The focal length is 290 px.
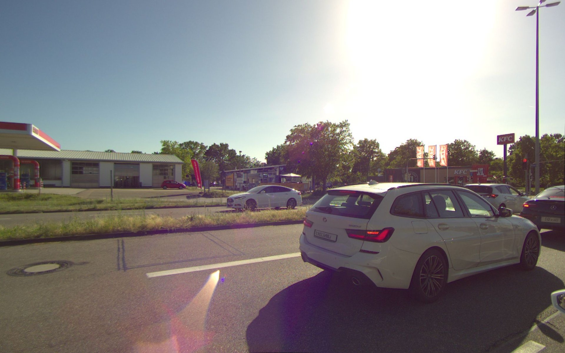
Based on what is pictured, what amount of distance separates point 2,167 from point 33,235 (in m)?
30.1

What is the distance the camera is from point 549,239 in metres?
7.52

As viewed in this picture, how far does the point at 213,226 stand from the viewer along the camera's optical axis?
860cm

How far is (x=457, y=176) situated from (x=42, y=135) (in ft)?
267

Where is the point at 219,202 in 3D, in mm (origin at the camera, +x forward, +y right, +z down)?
(21724, -4846, 1707)

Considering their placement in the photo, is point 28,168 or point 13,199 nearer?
point 13,199

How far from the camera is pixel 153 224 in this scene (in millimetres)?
7999

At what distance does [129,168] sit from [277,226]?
50067mm

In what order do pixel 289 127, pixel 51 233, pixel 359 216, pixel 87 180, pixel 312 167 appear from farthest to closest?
pixel 87 180 → pixel 289 127 → pixel 312 167 → pixel 51 233 → pixel 359 216

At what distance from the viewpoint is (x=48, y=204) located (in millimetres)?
17332

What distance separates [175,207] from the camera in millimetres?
18038

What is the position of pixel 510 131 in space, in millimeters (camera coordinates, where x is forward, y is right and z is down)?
(77830, 60654, -12139)

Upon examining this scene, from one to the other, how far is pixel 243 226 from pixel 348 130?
85.3 feet

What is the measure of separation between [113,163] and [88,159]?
11.8ft

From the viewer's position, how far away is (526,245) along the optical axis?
5185mm

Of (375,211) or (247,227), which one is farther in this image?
(247,227)

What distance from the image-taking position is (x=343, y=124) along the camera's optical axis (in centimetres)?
3377

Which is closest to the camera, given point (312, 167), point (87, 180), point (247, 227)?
point (247, 227)

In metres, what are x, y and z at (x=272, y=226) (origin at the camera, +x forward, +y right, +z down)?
(8.94, -0.39, 1.42)

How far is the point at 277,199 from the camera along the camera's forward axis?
17.5 m

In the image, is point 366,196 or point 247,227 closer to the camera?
point 366,196

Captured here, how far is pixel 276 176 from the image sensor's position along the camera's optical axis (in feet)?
149

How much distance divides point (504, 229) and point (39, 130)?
37.7 m
